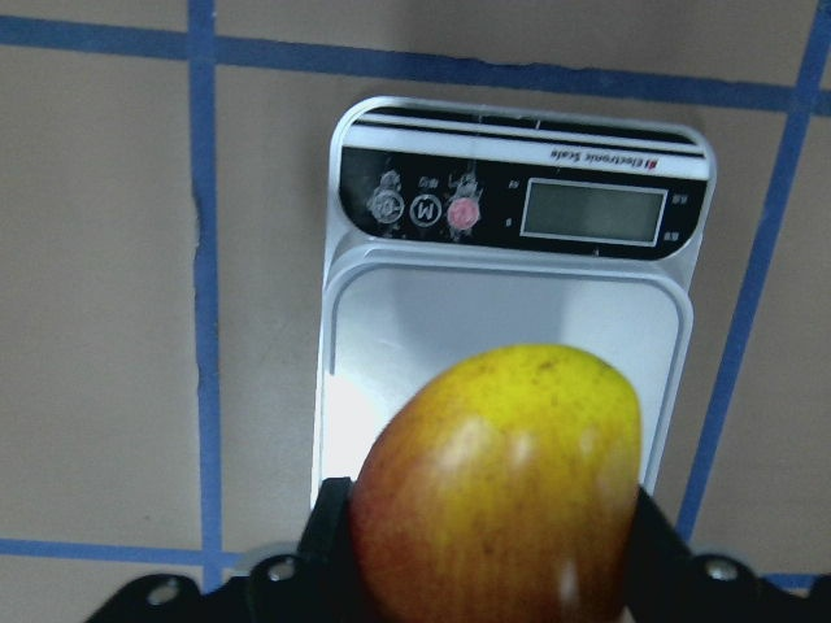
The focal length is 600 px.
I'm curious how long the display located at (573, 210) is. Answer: around 0.053 m
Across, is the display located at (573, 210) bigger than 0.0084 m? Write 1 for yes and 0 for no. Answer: 1
